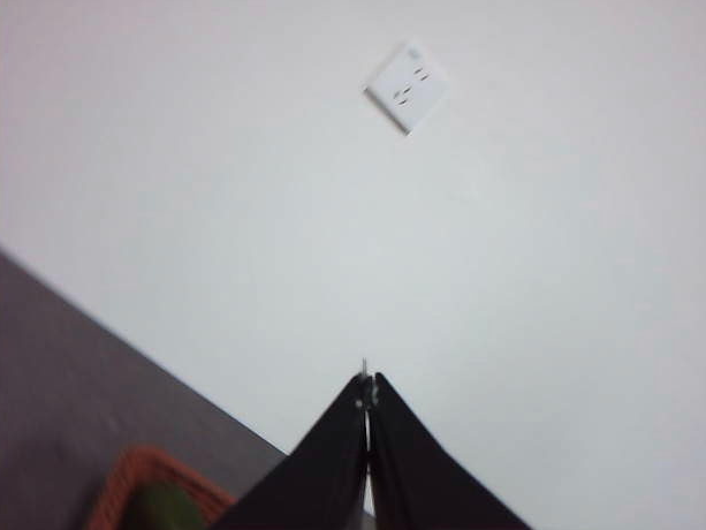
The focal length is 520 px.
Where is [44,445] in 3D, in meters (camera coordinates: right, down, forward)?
(-0.249, 0.146, 0.435)

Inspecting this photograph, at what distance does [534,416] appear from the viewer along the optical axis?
865 mm

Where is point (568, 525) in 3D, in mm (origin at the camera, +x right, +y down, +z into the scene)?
(379, 460, 914)

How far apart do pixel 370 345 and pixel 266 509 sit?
727mm

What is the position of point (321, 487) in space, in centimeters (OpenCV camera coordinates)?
(-0.5, 3.3, 7.8)

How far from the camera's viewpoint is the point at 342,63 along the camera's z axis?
0.718 meters

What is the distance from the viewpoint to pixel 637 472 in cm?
92.3

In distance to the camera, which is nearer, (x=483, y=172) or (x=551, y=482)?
(x=483, y=172)

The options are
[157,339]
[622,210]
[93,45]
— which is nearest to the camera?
[93,45]

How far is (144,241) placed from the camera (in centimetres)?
71.1

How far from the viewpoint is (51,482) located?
407 millimetres

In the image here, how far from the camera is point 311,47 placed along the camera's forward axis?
708mm

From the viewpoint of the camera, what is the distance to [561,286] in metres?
0.833

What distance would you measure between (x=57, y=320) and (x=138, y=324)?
0.114 metres

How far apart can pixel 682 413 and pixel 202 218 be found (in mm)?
881

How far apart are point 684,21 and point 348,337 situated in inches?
28.04

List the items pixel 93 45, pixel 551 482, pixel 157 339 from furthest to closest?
pixel 551 482 > pixel 157 339 > pixel 93 45

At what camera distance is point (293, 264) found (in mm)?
753

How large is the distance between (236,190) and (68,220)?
0.699ft

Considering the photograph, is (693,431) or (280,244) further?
(693,431)

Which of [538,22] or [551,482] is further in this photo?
[551,482]

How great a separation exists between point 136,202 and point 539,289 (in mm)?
608

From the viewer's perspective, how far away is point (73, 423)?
1.600ft
